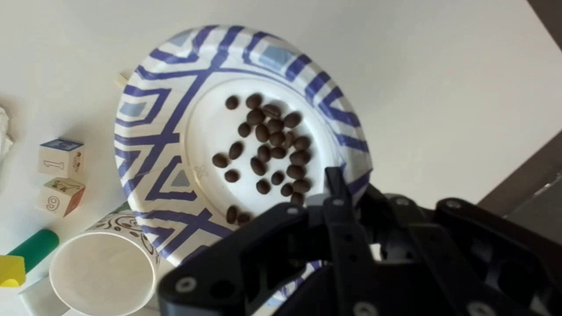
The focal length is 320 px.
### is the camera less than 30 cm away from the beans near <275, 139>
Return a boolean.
True

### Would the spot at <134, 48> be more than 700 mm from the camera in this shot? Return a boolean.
False

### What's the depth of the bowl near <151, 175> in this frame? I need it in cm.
20.7

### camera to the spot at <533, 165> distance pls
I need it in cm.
127.7

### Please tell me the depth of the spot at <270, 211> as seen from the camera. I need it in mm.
121

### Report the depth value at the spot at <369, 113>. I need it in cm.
38.1

